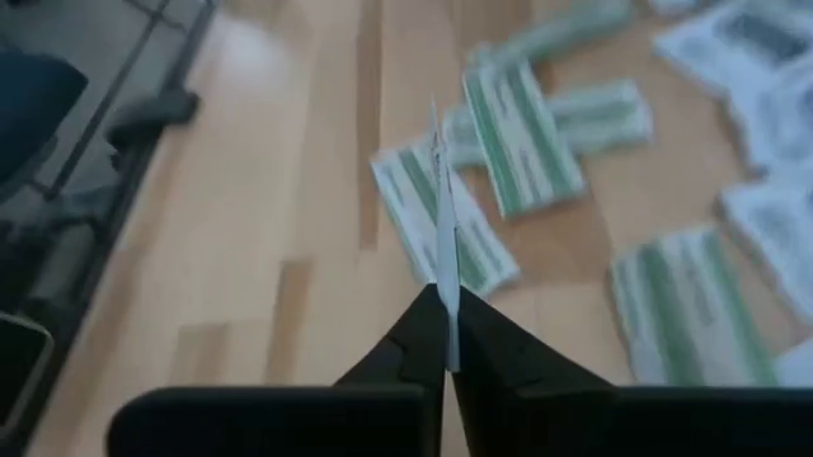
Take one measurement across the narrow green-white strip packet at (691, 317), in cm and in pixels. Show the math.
Physical span: about 3.6 cm
Edge pixels: (626, 335), (743, 304)
Apparent span = sqrt((743 - 626)^2 + (335 - 304)^2) = 121 px
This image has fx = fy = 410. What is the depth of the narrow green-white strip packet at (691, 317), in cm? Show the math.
Depth = focal length * physical span / apparent span = 410 * 3.6 / 121 = 12.2 cm
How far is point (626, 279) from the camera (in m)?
0.140
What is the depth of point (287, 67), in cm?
26.8
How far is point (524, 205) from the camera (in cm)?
16.5
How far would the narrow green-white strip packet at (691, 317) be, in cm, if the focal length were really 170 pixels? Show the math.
Depth = focal length * physical span / apparent span = 170 * 3.6 / 121 = 5.1 cm
